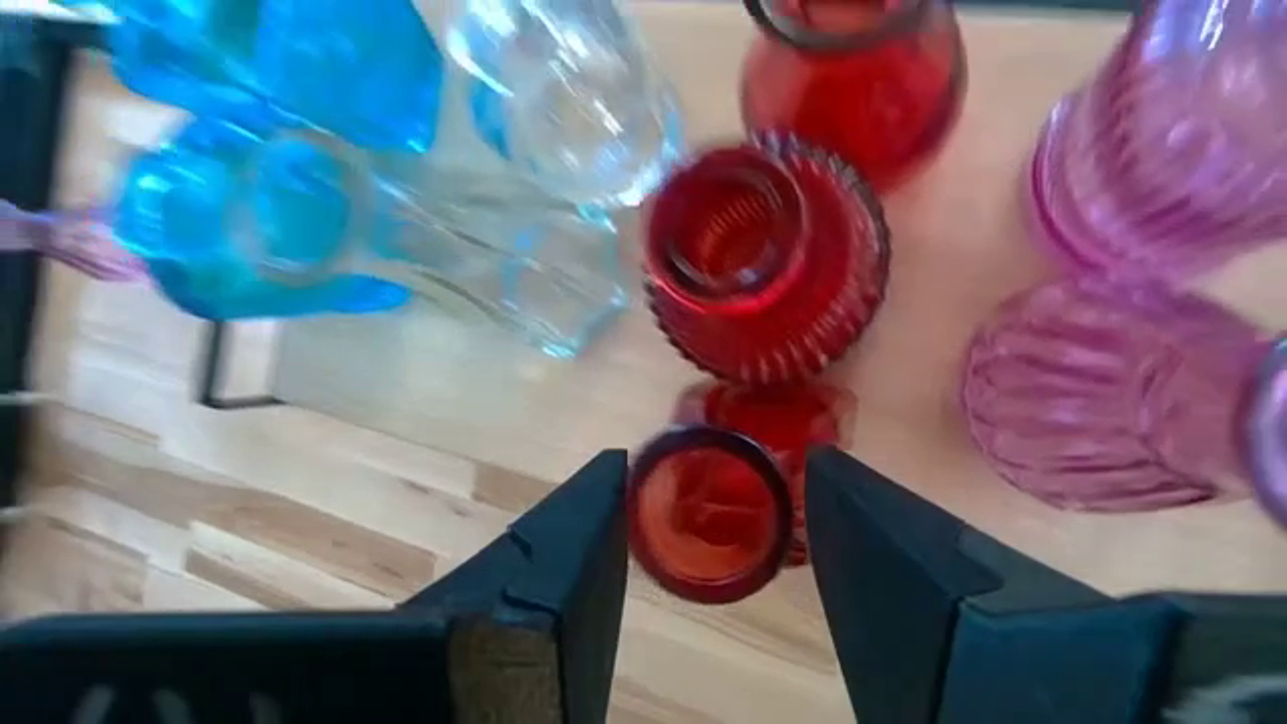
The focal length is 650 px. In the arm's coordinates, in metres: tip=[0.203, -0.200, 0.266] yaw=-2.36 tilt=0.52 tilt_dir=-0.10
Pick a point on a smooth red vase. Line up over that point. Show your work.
Smooth red vase: at (716, 471)
Going straight down, the gripper lands at: (746, 458)
Gap right in the picture ≈ -0.007 m
Gap up in the picture ≈ -0.003 m
Picture right, in the arm's axes = (cos(yaw), sin(yaw)) = (cos(-2.36), sin(-2.36)) = (-0.710, -0.704)
Picture up, in the arm's axes = (-sin(yaw), cos(yaw)) = (0.704, -0.710)
Move = gap right × picture right + gap up × picture up = -0.007 × (-0.710, -0.704) + (-0.003) × (0.704, -0.710) = (0.003, 0.007) m
Target = tip + move = (0.203, -0.200) + (0.003, 0.007) = (0.206, -0.193) m
Length of the move = √(0.003² + 0.007²) = 0.008 m
Already lined up (within 0.02 m)? 0.008 < 0.02, so yes
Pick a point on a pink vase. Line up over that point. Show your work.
Pink vase: at (1111, 363)
Going straight down, the gripper lands at: (746, 458)
Gap right in the picture ≈ 0.071 m
Gap up in the picture ≈ 0.019 m
Picture right, in the arm's axes = (cos(yaw), sin(yaw)) = (cos(-2.36), sin(-2.36)) = (-0.710, -0.704)
Picture up, in the arm's axes = (-sin(yaw), cos(yaw)) = (0.704, -0.710)
Move = gap right × picture right + gap up × picture up = 0.071 × (-0.710, -0.704) + 0.019 × (0.704, -0.710) = (-0.037, -0.063) m
Target = tip + move = (0.203, -0.200) + (-0.037, -0.063) = (0.166, -0.263) m
Length of the move = √((-0.037)² + (-0.063)²) = 0.073 m
Already lined up (within 0.02 m)? 0.073 ≥ 0.02, so no
